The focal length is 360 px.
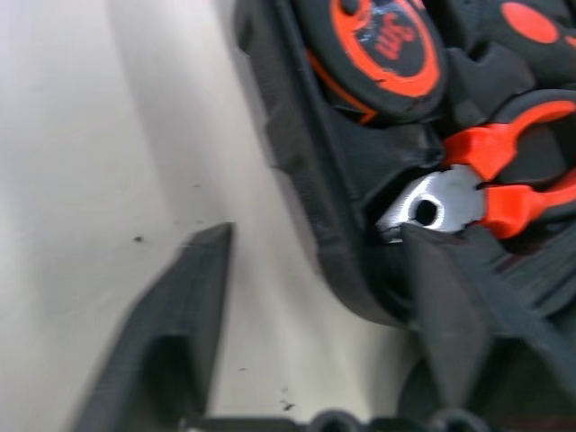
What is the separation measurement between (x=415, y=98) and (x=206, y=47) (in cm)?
7.2

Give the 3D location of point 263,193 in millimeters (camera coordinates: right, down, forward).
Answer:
(-8, -8, 119)

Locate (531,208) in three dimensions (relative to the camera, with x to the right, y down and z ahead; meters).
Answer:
(0.087, -0.003, 0.125)

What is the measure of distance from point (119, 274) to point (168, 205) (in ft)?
0.077

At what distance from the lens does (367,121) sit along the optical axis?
0.378 feet

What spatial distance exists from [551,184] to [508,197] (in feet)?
0.094

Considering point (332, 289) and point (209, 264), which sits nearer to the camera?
point (209, 264)

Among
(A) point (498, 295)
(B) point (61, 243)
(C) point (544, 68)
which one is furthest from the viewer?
(C) point (544, 68)

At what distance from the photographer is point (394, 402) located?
127 millimetres

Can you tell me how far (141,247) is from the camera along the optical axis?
0.099m

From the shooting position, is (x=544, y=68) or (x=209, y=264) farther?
(x=544, y=68)

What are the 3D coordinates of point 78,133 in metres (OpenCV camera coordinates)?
(-0.058, -0.023, 0.098)

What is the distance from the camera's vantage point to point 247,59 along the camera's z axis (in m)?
0.123

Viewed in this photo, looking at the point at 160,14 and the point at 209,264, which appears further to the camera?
the point at 160,14

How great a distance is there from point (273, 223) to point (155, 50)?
0.067 m

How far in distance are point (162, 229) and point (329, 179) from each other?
50 millimetres

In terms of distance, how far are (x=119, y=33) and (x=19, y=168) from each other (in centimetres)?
5.1

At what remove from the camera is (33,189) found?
0.090m

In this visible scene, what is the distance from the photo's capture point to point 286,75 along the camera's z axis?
0.336ft

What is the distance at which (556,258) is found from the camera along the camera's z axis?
12.2 centimetres

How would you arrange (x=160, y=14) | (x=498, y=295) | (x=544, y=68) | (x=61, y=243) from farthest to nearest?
(x=544, y=68), (x=160, y=14), (x=61, y=243), (x=498, y=295)

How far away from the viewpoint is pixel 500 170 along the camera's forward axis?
0.429 feet

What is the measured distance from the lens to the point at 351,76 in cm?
10.8
